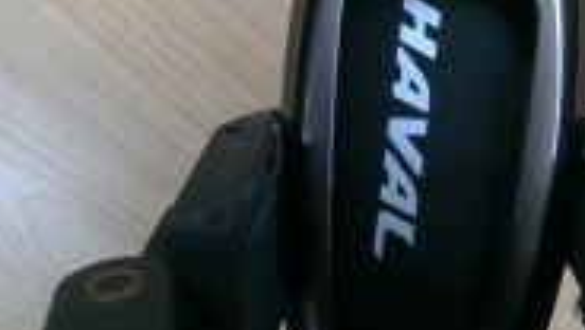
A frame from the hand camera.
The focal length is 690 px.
> How far off is point (131,274) from whoever took this picture? Measure in cm. A rough figure will do.
Close to 7 cm.
> camera to point (421,274) distance pls
Measure in cm. A rough figure will do.
It's 9 cm away.
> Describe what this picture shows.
A dark glossy object with silvery edges and light lettering is seen close up between dark gripper parts, above a light wood-grain surface.
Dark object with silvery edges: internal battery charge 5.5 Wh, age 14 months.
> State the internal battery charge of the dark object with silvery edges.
5.5 Wh
> How far away does the glossy dark car key fob near (430,106) sit from the point where this was shot? Measure in cm. A rough figure will do.
Roughly 9 cm.
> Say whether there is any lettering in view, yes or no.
Yes, there is.
> Please report the distance between the lens and point (379,125). Measure in cm. A rough figure will do.
Roughly 9 cm from the viewpoint.
